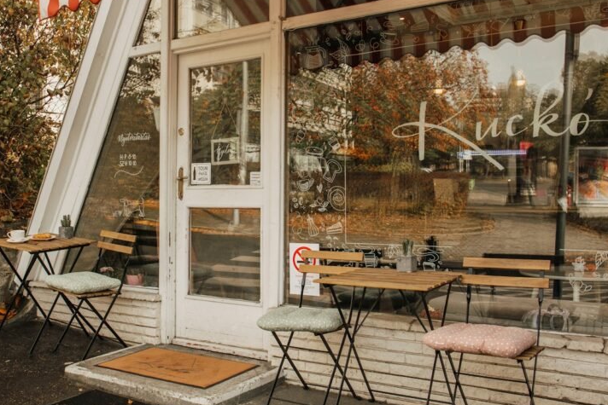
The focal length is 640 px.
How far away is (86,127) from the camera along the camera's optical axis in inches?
250

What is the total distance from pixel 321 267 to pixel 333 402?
912mm

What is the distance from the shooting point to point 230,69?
5.28 meters

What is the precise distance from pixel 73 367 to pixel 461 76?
3522 millimetres

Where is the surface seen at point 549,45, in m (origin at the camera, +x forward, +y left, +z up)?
(4.14, -1.53, 0.98)

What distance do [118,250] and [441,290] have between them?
2754mm

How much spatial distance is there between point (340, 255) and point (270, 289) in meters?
0.67

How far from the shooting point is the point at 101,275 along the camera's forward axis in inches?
208

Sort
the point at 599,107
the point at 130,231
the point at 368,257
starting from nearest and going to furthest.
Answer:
the point at 599,107 < the point at 368,257 < the point at 130,231

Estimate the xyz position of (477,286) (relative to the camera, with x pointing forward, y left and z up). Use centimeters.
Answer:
(431, -113, -55)

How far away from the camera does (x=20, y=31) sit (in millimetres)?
7601

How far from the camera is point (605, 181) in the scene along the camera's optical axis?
396 centimetres

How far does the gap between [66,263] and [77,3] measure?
291 centimetres

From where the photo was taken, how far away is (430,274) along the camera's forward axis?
4.05 metres

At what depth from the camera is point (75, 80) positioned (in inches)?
248

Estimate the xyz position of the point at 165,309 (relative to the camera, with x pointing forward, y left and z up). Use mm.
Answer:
(5390, 1179, -914)

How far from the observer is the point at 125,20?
238 inches

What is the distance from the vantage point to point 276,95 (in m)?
4.92

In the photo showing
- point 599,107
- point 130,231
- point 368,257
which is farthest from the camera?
point 130,231

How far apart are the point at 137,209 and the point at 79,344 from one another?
1.32 metres

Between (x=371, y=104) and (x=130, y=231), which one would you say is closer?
(x=371, y=104)

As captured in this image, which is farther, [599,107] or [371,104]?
[371,104]

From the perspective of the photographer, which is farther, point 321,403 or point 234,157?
point 234,157
